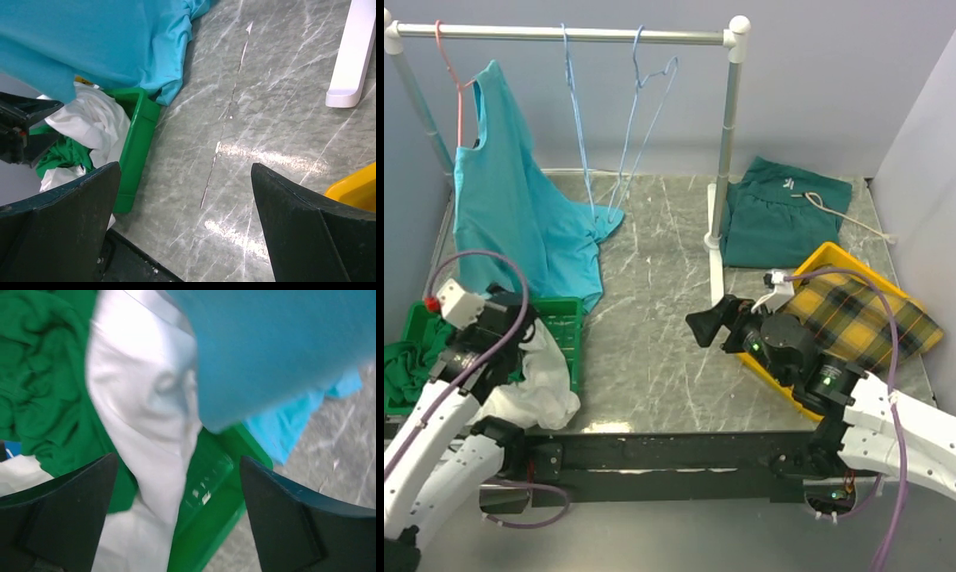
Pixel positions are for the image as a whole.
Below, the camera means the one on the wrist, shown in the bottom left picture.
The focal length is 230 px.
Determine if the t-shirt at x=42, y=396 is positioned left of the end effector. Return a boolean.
true
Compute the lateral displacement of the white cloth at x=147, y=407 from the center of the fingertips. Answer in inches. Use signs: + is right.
-0.7
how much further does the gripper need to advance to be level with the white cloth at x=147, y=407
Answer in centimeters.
1.8
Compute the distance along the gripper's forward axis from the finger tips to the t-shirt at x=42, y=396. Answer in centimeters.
6.2
